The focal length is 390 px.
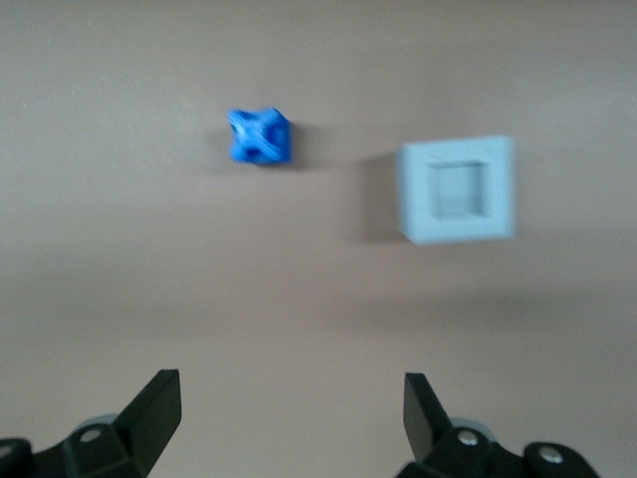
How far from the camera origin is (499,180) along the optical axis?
14.09 inches

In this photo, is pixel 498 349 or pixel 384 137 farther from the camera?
pixel 498 349

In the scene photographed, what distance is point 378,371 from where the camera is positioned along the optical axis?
1.481ft

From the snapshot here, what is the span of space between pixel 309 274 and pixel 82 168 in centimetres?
28.1

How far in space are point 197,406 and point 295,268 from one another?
21.4cm

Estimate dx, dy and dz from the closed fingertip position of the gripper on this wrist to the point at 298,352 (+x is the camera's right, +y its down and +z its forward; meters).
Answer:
(-0.020, 0.079, 0.297)

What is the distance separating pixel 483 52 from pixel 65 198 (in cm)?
48.4

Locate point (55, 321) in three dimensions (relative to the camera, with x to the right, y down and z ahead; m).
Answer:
(-0.322, 0.098, 0.457)

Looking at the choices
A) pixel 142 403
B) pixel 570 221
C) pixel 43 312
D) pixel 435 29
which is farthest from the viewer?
pixel 43 312

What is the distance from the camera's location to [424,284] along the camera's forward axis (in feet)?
1.421

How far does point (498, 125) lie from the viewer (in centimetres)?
40.3

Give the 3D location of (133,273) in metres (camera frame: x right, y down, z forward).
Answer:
(-0.220, 0.039, 0.444)

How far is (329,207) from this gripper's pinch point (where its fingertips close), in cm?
28.4

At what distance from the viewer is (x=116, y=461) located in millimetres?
84

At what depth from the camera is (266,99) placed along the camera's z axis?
0.408 m

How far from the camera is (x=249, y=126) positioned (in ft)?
1.132

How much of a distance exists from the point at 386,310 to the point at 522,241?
0.550ft

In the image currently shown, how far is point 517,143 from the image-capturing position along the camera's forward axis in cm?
40.6

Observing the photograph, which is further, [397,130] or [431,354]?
[431,354]

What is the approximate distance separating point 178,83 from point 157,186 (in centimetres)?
11.4

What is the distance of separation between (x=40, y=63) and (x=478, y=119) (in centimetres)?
47.4

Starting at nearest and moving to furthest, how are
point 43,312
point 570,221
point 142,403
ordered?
point 142,403 → point 570,221 → point 43,312

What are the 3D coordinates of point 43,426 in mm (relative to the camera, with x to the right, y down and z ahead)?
(-354, 237, 481)

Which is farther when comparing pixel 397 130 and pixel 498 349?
pixel 498 349

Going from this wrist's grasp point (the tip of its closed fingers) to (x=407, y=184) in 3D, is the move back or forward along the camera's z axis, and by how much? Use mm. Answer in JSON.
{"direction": "forward", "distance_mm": 221}

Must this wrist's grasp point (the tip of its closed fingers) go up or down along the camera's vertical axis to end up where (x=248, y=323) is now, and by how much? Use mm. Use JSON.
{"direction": "down", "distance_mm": 44}

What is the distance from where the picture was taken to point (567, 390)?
44.6cm
